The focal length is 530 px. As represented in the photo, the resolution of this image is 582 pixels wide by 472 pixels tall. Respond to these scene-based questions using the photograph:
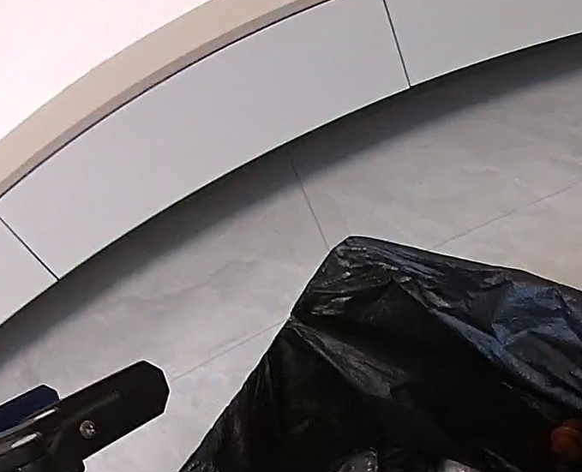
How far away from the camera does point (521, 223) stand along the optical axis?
68.9 centimetres

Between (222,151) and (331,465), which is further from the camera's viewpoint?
(222,151)

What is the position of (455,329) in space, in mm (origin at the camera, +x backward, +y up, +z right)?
(-417, -76, 136)

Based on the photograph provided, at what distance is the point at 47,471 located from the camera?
111 millimetres

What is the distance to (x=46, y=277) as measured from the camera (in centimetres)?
78.7

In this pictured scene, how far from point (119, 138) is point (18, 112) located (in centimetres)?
33.3

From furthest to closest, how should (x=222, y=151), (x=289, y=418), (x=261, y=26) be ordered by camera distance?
(x=222, y=151) → (x=261, y=26) → (x=289, y=418)

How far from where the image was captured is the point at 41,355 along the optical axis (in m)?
0.96

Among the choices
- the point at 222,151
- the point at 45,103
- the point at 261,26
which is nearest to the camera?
the point at 261,26

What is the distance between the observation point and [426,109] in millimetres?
979

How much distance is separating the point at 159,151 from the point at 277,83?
183mm

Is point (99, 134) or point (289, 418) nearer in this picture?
point (289, 418)

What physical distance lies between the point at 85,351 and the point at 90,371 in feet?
0.18

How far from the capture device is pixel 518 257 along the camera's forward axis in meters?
0.65

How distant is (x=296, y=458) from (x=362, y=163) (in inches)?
23.66

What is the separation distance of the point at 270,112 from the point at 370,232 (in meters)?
0.24

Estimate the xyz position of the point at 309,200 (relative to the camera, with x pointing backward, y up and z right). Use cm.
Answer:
(-90.8, 6.0, 3.1)

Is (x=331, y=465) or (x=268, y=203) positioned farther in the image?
(x=268, y=203)

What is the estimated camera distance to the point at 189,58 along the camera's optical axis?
66.1cm

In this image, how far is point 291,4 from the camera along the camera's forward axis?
64.5 cm

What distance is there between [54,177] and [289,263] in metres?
0.38

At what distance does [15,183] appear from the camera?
2.247 feet

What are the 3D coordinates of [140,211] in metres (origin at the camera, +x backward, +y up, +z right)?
(-0.774, 0.045, -0.227)
